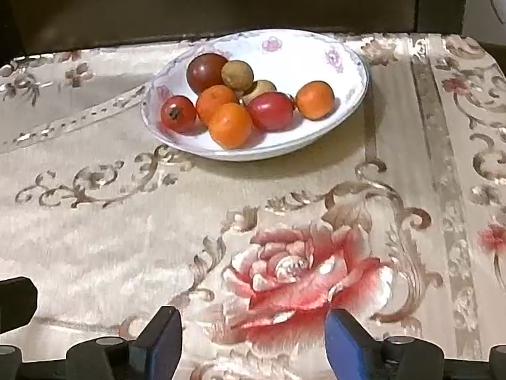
deeper of the orange at 231,124 and the floral cloth at 416,221: The orange.
front-most of the white floral plate at 290,58, the dark red tomato at 272,109: The dark red tomato.
the orange at 231,124 breadth: 3 cm.
